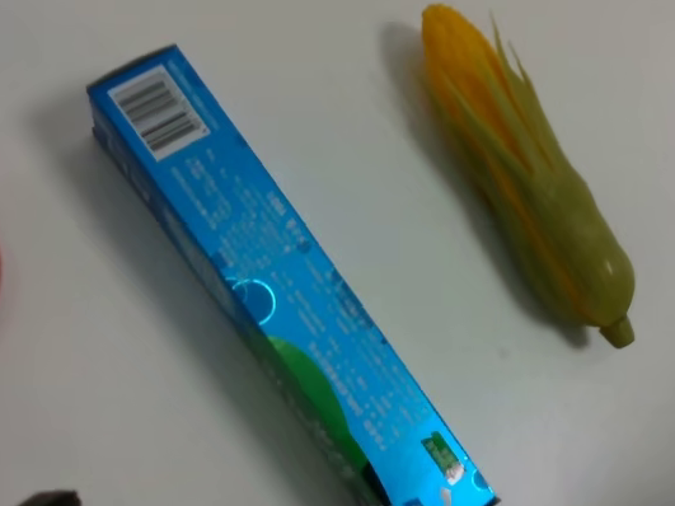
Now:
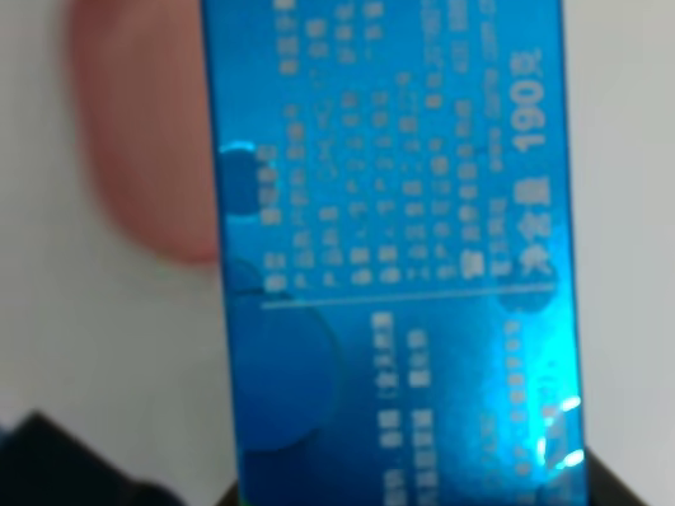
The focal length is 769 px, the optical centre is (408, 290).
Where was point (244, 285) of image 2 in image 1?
moved
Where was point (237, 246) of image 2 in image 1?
moved
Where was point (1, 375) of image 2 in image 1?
out of view
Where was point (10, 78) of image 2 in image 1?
out of view
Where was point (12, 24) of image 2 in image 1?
out of view
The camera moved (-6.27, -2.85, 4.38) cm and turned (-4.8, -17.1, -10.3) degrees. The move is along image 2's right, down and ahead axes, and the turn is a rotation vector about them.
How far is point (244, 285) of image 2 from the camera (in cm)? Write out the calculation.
Match in image 1: it moved, so can't triangulate
Depth by eye ≈ 8.4 cm
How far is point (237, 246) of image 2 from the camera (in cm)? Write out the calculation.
Match in image 1: it moved, so can't triangulate
Depth by eye ≈ 8.4 cm
